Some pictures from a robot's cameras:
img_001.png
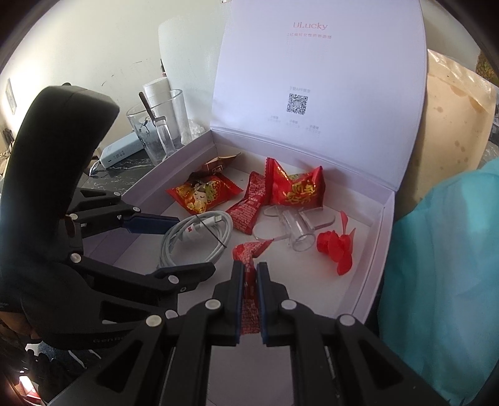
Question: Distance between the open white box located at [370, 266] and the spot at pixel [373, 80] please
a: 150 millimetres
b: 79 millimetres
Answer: a

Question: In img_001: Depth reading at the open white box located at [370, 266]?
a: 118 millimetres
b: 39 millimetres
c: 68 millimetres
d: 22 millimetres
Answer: a

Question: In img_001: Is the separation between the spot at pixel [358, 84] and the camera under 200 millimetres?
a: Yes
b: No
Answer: a

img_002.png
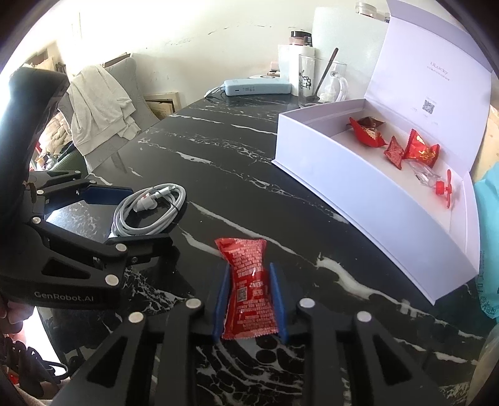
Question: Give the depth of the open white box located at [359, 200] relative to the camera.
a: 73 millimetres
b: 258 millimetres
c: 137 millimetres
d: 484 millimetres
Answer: c

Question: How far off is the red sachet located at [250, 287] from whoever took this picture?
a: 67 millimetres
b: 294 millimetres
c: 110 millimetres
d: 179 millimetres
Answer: c

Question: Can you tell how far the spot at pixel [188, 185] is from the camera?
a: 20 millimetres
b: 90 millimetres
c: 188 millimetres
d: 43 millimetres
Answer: c

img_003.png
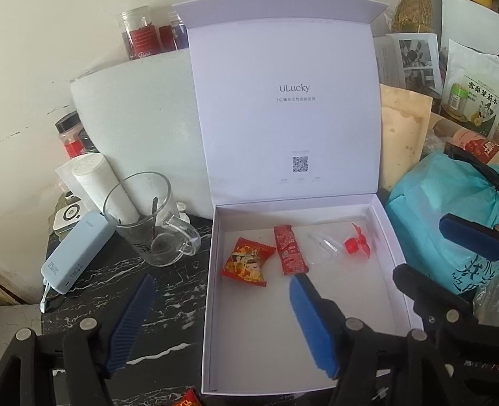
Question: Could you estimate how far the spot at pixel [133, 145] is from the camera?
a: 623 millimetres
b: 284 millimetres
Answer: b

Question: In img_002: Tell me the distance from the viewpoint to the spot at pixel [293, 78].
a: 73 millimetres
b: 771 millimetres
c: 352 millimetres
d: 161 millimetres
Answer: c

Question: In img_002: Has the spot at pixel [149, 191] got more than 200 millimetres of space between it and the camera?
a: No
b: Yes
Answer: a

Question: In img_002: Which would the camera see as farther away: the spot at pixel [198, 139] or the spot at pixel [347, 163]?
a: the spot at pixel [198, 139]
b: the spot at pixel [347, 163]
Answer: a

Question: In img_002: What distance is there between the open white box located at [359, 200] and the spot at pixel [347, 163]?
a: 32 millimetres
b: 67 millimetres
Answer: a

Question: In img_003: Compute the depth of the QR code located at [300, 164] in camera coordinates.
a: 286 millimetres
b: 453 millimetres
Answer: a

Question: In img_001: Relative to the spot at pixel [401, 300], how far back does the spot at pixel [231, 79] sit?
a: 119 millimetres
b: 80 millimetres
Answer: b

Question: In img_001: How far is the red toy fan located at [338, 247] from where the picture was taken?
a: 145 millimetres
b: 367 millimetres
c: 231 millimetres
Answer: a

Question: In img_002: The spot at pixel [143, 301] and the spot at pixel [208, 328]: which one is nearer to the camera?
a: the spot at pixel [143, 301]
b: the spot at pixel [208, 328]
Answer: b

